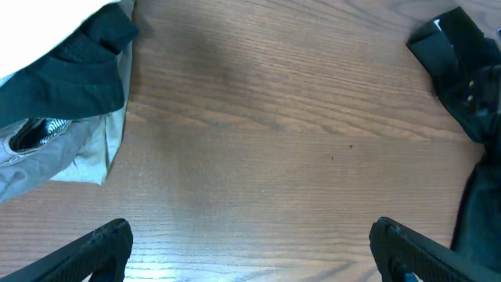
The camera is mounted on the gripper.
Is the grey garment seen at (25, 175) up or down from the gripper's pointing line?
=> Down.
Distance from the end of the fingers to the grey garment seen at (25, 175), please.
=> 22.1cm.
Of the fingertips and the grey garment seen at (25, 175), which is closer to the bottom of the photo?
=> The fingertips.
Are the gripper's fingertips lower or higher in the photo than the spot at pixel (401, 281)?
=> Higher.
